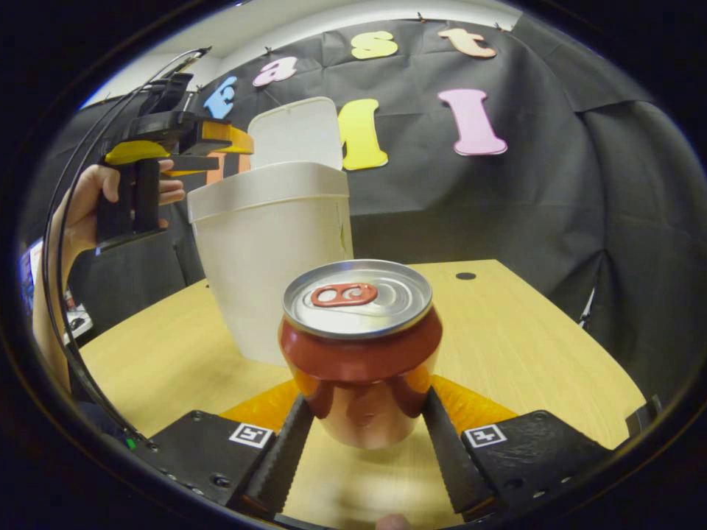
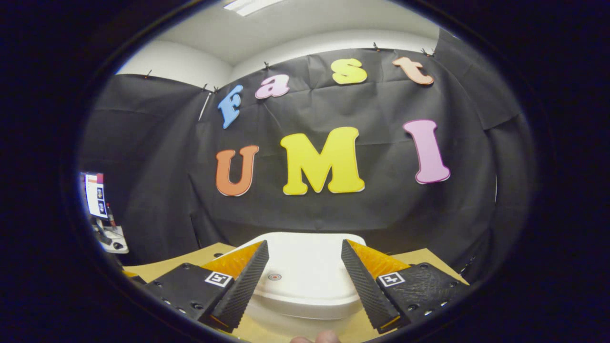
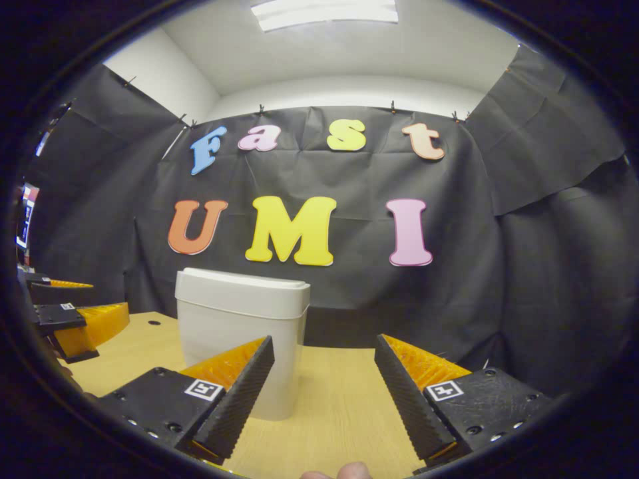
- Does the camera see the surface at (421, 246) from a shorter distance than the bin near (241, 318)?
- No.
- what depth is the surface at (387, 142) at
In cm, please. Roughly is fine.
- 91 cm.
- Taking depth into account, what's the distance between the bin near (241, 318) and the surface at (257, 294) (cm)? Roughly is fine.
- 4 cm.
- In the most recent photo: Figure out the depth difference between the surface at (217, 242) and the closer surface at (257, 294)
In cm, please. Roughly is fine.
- 60 cm.
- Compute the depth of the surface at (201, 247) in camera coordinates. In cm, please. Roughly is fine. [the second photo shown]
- 84 cm.
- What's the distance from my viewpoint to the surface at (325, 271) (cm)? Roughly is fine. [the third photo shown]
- 78 cm.
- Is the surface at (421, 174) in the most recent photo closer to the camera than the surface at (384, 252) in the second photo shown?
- No.
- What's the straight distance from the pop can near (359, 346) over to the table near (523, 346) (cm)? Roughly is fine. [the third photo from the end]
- 32 cm.
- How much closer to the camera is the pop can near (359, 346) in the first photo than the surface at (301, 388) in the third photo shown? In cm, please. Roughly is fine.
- 32 cm.
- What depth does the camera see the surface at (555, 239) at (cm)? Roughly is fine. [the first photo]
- 55 cm.
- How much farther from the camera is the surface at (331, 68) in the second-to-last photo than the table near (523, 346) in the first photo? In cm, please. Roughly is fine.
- 40 cm.
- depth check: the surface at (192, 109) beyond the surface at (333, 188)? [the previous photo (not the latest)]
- Yes.
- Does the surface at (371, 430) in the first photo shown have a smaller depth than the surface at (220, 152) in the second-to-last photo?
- Yes.
